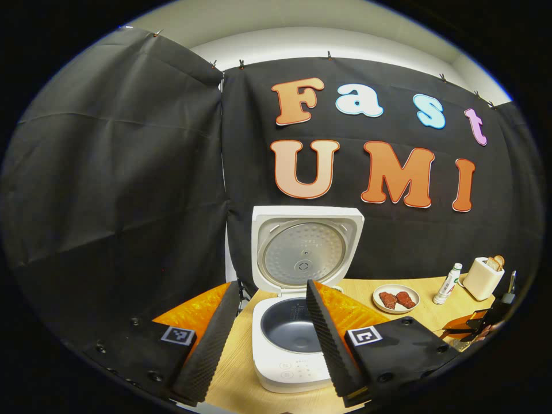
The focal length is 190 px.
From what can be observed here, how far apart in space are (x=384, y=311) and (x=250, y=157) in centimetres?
104.6

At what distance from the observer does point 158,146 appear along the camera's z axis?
0.56 m

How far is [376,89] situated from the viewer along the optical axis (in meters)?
0.67

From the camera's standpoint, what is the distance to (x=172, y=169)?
65.0cm

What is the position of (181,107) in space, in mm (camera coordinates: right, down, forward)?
(-441, -538, 670)

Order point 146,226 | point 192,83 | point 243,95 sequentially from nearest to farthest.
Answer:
point 146,226 → point 192,83 → point 243,95

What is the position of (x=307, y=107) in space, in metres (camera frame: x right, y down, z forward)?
(0.165, -0.588, 0.816)

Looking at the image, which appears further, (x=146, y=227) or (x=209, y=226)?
(x=209, y=226)

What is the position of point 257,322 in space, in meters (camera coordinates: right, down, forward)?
(-0.039, 0.285, 0.326)

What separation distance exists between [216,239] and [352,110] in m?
1.06

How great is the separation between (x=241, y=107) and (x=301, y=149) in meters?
0.51

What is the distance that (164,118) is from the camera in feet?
1.87

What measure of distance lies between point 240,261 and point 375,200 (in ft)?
2.93

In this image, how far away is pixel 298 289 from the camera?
0.43 m

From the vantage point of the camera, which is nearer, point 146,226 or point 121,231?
point 121,231

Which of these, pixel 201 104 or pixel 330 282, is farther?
pixel 201 104

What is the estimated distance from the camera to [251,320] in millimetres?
485

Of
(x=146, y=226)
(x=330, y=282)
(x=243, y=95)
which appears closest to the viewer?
(x=330, y=282)

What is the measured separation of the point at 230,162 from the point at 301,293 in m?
0.88

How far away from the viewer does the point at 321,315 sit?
0.09 metres

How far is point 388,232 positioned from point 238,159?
0.91 m

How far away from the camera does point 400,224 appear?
0.73 metres

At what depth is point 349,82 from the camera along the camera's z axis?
2.335 ft
